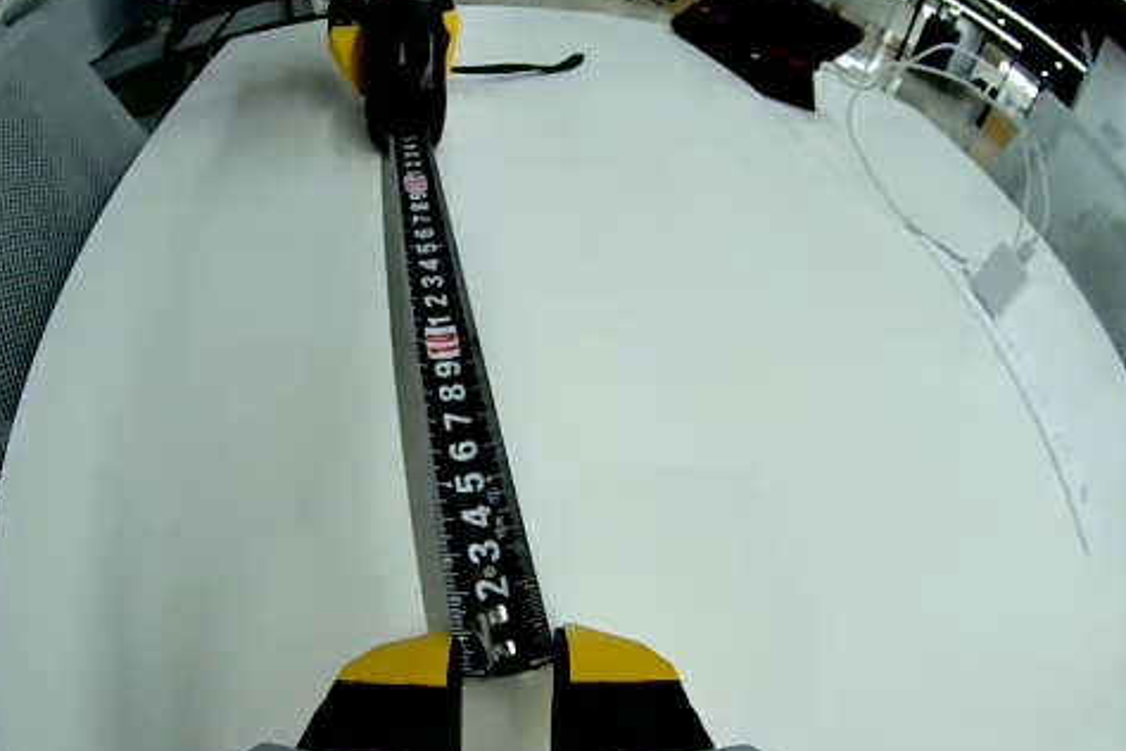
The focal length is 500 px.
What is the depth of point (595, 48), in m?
0.40
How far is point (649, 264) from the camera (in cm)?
22.3
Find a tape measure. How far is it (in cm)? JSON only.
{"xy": [464, 502], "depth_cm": 13.9}
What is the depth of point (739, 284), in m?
0.22
